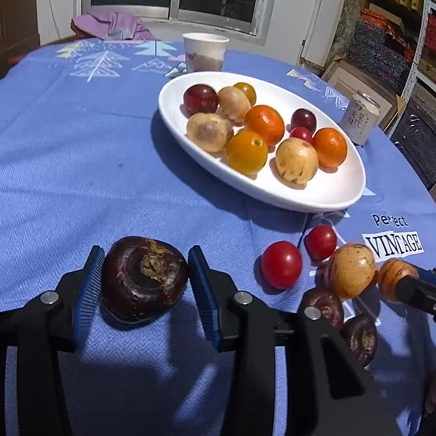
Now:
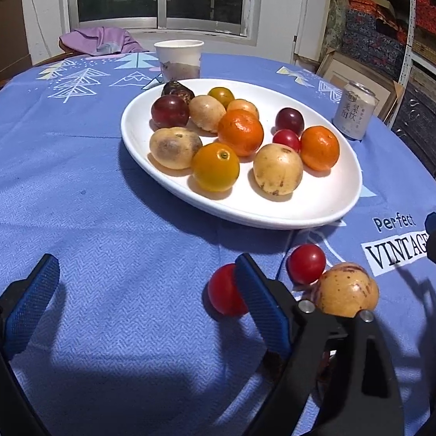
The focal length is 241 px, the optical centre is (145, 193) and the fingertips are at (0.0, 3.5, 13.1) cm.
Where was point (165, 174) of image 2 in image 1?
[206, 153]
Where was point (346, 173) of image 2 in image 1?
[352, 171]
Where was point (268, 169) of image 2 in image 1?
[290, 159]
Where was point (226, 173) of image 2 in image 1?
[257, 158]
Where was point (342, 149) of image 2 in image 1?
[349, 150]
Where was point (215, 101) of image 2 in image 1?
[243, 94]
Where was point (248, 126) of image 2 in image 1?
[272, 120]
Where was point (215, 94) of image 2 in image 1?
[240, 88]
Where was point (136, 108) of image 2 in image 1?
[169, 92]
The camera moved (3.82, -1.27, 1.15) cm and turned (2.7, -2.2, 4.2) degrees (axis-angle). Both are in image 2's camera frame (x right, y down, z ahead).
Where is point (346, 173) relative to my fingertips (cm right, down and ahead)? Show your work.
Same point in image 1: (352, 171)
Lens distortion: too large to triangulate
Estimated depth ≈ 18.1 cm
Right of the camera ≈ 20.6 cm
Down from the camera ≈ -2.1 cm
From the fingertips = (right, down, depth) - fingertips = (20.6, -2.1, 18.1) - (0.0, 3.5, 13.1) = (20.6, -5.6, 5.0) cm
Would closing now pinch that exact spot? no
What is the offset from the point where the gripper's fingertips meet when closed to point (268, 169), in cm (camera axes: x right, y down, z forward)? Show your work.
Same point in image 1: (290, 159)
Lens distortion: too large to triangulate
Estimated depth ≈ 17.1 cm
Right of the camera ≈ 9.7 cm
Down from the camera ≈ -1.9 cm
From the fingertips = (right, down, depth) - fingertips = (9.7, -1.9, 17.1) - (0.0, 3.5, 13.1) = (9.7, -5.4, 4.0) cm
Would closing now pinch that exact spot? no
